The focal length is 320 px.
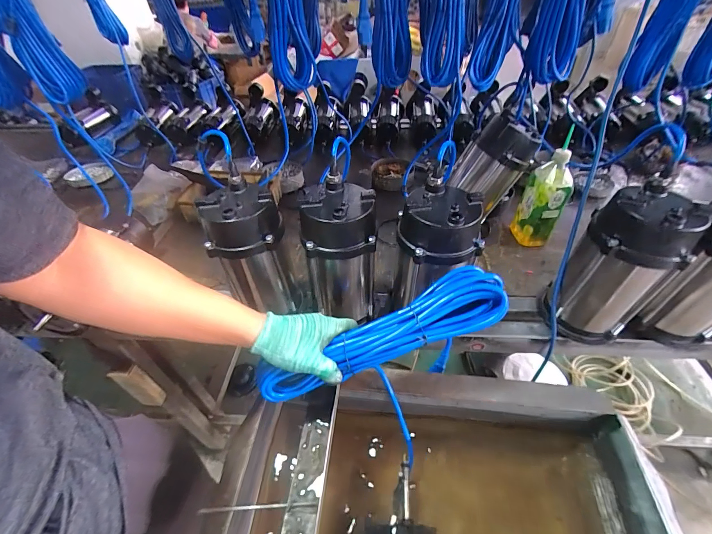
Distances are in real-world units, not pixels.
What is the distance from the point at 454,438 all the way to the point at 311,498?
300mm

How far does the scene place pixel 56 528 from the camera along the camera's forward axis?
30.3 cm

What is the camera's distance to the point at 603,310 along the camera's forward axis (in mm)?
532

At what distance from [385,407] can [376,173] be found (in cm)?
68.6

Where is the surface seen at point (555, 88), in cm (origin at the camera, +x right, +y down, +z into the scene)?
(68.1, -60.9, 110.3)

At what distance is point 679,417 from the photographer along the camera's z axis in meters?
1.203

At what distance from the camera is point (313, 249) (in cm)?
47.8

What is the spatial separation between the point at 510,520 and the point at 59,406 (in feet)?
2.204

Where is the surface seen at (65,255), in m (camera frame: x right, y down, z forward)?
(-0.297, -0.012, 0.331)

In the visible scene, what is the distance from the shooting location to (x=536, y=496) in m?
0.550

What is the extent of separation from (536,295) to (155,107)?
1498 mm

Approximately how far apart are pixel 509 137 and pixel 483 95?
0.567 m

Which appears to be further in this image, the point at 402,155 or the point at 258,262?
the point at 402,155

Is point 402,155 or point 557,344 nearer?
point 557,344

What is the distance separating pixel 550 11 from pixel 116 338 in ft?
3.501

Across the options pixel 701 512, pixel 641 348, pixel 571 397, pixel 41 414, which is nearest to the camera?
pixel 41 414

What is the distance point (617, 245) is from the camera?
1.489 ft

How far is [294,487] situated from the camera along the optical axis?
1.448 ft

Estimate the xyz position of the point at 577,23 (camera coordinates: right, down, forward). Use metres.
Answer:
(0.397, -0.435, 0.579)

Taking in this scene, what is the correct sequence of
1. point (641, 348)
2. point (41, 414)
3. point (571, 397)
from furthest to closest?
1. point (641, 348)
2. point (571, 397)
3. point (41, 414)

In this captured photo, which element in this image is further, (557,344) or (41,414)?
(557,344)

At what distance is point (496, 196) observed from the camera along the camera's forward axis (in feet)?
2.411

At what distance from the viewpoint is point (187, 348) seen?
1.439m
